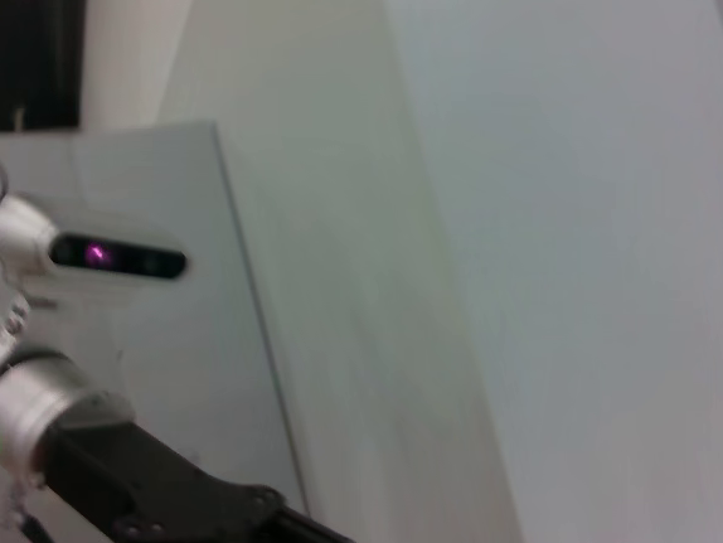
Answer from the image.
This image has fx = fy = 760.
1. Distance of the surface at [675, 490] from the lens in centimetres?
about 41.1 centimeters
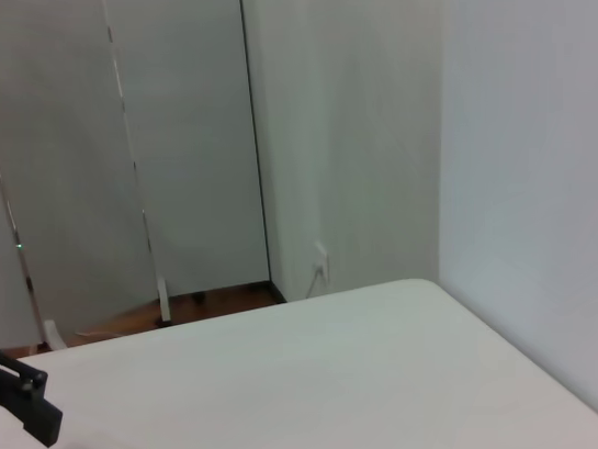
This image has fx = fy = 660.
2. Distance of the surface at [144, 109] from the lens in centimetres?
about 189.1 centimeters
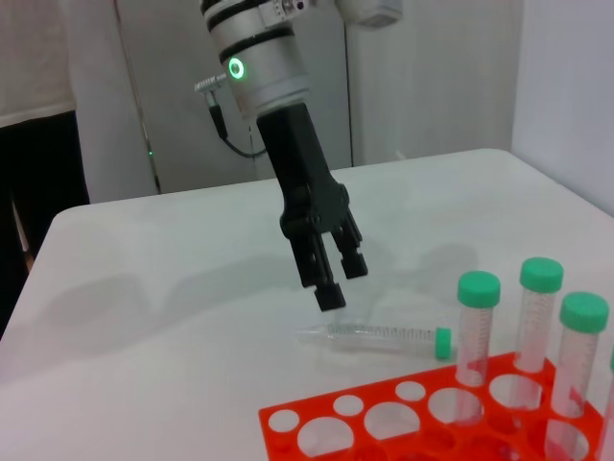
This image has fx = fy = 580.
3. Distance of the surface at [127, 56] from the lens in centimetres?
about 188.8 centimeters
